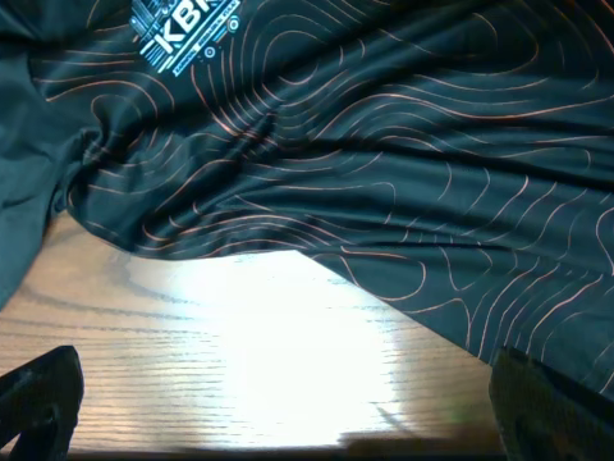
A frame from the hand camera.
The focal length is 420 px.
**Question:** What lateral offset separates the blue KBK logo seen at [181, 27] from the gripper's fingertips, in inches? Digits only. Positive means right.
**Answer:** -2.6

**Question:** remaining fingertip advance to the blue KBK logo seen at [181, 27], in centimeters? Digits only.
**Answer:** 22.1

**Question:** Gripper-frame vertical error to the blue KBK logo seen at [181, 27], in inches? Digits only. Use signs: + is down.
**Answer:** -3.1

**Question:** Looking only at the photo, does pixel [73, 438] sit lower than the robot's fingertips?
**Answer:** yes

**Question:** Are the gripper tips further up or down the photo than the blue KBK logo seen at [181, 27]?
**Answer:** down

